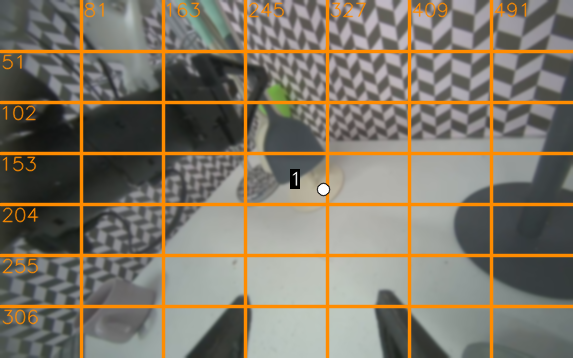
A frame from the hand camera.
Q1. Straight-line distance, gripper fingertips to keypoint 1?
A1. 0.345 meters

